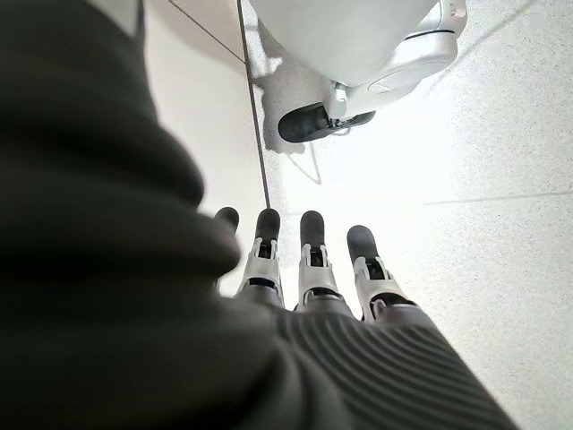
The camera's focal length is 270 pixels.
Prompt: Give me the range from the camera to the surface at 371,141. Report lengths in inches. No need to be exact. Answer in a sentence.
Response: The distance between the lens and the surface at 371,141 is 22 inches.

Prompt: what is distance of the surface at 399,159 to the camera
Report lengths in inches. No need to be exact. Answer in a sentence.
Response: The range from the camera to the surface at 399,159 is 21 inches.

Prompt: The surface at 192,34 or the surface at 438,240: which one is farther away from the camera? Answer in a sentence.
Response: In terms of distance to the camera, between the surface at 192,34 and the surface at 438,240 the larger belongs to the surface at 438,240.

